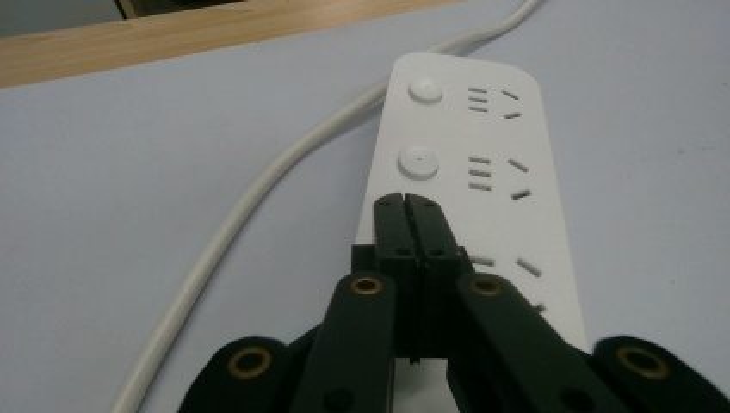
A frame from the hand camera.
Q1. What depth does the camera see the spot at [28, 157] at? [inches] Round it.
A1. 7 in or so.

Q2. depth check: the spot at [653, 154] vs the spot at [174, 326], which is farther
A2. The spot at [653, 154] is more distant.

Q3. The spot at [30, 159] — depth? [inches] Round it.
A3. 7 in or so.

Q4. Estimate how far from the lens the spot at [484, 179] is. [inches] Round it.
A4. It's roughly 5 in from the lens.

